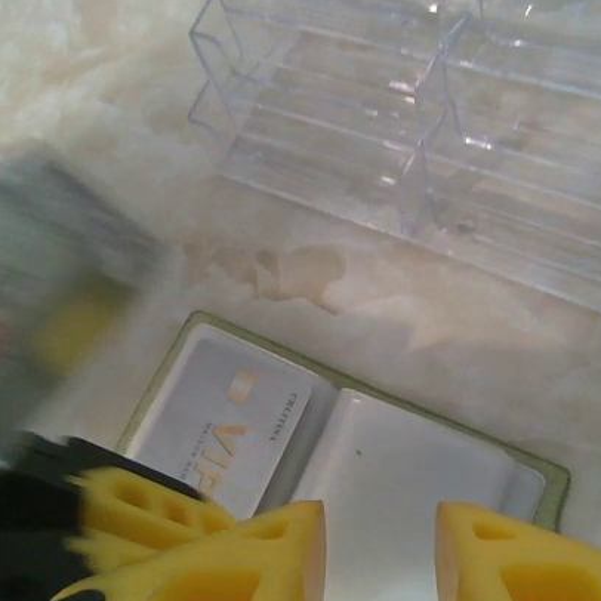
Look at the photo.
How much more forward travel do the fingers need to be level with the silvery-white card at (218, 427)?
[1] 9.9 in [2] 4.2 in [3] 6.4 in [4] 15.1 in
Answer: [2]
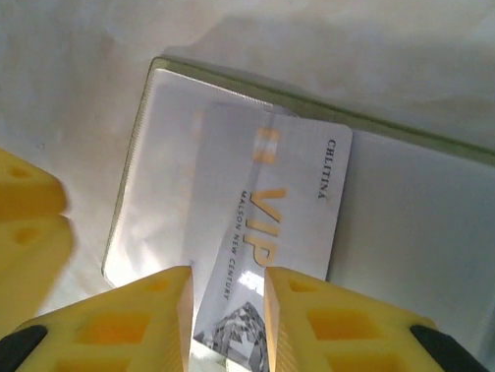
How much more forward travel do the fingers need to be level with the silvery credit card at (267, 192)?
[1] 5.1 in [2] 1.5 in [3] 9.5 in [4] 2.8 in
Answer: [2]
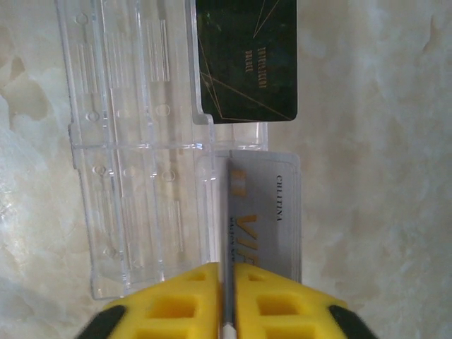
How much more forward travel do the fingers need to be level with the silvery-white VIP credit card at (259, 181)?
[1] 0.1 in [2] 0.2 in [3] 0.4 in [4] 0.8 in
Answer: [4]
